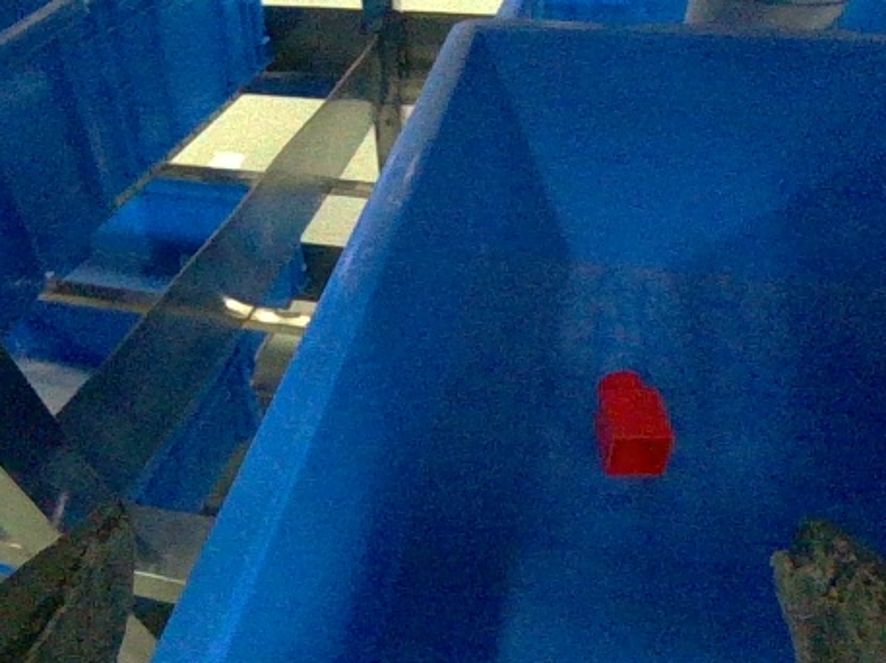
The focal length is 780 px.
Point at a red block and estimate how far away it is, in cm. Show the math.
Position in the image: (632, 425)
Endpoints: (635, 373), (635, 477)
Size in pixels = 477 - 373 = 104 px
Actual size ~ 5.9 cm
Distance from the camera = focal length * actual size / size in pixels = 780 * 5.9 / 104 = 44.2 cm
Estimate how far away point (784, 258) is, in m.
0.54
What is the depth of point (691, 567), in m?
0.39
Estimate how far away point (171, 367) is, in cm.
49.6
